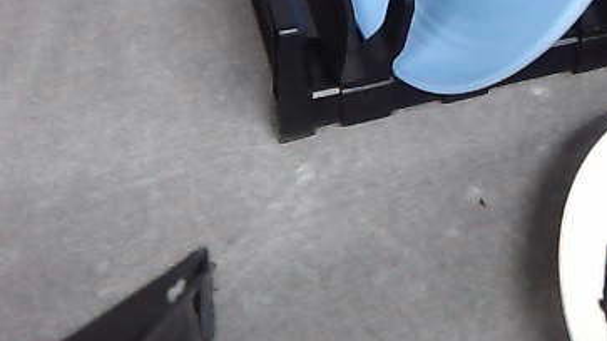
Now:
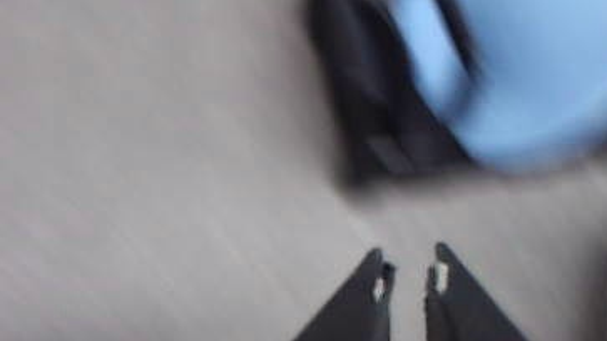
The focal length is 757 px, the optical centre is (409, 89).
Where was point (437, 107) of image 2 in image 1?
[373, 40]
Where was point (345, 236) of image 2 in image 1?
[288, 185]
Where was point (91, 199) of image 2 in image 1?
[12, 169]
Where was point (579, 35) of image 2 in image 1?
out of view
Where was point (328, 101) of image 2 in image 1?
[262, 39]
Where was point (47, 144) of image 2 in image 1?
out of view
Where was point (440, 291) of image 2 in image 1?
on the gripper
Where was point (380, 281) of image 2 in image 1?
on the gripper
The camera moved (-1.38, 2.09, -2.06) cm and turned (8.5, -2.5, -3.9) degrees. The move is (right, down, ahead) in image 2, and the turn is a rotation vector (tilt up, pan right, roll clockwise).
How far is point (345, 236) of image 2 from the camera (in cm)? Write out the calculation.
In image 1: (288, 185)
Lens distortion: small
With the camera's turn undone = (288, 185) rotated by (-8.5, 2.5, 3.9) degrees = (308, 293)
Shift in y = 293 - 236 = 57 px
Pixels from centre = 293 - 89 = 204 px
Depth = (focal length · move down - pixels from centre · move ahead) / shift = (757 · 2.09 - 204 · (-2.06)) / 57 = (1582.13 - (-420.24)) / 57 = 2002.37 / 57 = 35.1 cm
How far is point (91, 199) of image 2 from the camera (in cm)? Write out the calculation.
In image 1: (12, 169)
Lens distortion: small
With the camera's turn undone = (12, 169) rotated by (-8.5, 2.5, 3.9) degrees = (36, 256)
Shift in y = 256 - 199 = 57 px
Pixels from centre = 256 - 89 = 167 px
Depth = (focal length · move down - pixels from centre · move ahead) / shift = (757 · 2.09 - 167 · (-2.06)) / 57 = (1582.13 - (-344.02)) / 57 = 1926.15 / 57 = 33.8 cm
